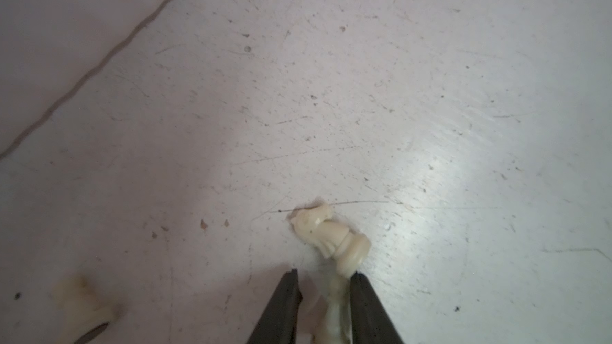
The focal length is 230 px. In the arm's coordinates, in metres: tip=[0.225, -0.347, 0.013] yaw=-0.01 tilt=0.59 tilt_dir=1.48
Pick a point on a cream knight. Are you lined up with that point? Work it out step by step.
Cream knight: at (329, 234)
Going straight down, the gripper lands at: (322, 282)
Gap right in the image ≈ 0.003 m
Gap up in the image ≈ 0.020 m
Image right, in the arm's axes = (cos(yaw), sin(yaw)) = (cos(-0.01), sin(-0.01)) = (1.000, -0.010)
Image up, in the arm's axes = (-sin(yaw), cos(yaw)) = (0.010, 1.000)
Move = gap right × image right + gap up × image up = 0.003 × (1.000, -0.010) + 0.020 × (0.010, 1.000) = (0.003, 0.020) m
Target = tip + move = (0.225, -0.347) + (0.003, 0.020) = (0.228, -0.327) m
Length of the move = √(0.003² + 0.020²) = 0.02022 m
Lined up (within 0.02 m)? 0.02022 ≥ 0.02, so no
